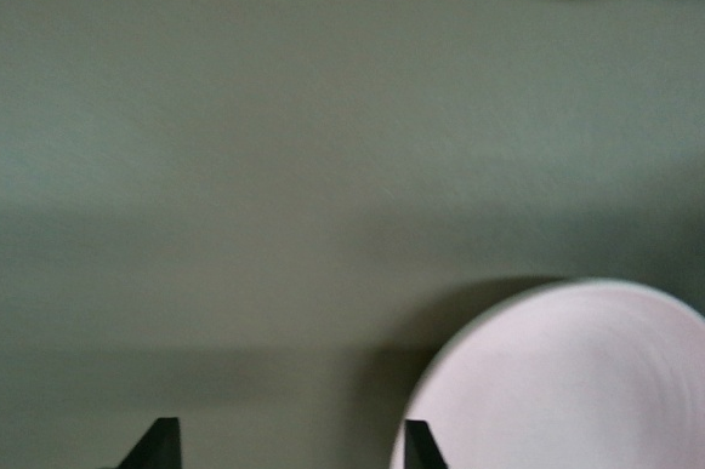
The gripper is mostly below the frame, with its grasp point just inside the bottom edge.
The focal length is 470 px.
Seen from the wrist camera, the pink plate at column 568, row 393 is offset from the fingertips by 5.9 in right.
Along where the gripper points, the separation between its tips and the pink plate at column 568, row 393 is 3.9 in.
